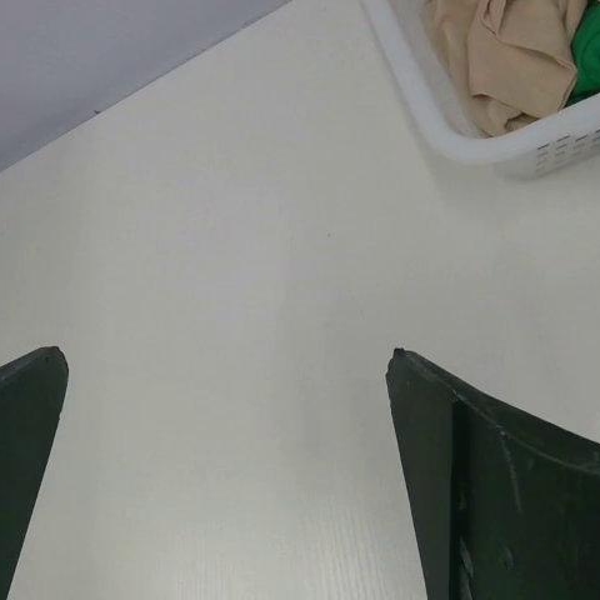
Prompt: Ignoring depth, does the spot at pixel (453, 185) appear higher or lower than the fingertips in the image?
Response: higher

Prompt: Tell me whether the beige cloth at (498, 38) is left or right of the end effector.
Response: right

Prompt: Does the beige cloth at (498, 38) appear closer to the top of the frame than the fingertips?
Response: yes

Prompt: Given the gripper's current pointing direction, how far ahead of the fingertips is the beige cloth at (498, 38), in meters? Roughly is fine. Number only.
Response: 0.27

